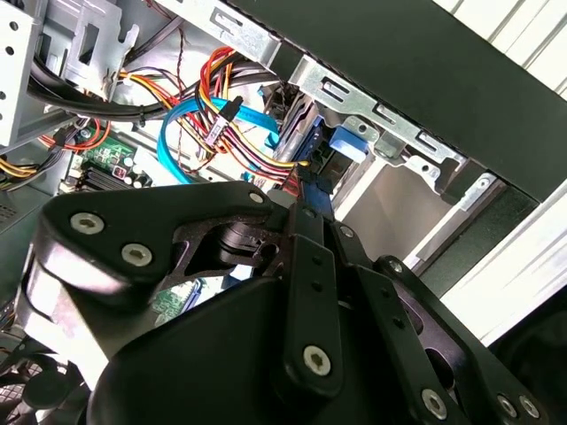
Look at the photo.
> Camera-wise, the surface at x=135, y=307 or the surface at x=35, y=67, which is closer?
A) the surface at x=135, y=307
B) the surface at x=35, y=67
A)
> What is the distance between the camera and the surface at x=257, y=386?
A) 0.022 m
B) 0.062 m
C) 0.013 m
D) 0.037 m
B)
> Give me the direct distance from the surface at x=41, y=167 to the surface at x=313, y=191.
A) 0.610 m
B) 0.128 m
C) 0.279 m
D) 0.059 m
C)
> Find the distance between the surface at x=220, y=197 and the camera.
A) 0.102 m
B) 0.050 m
A)
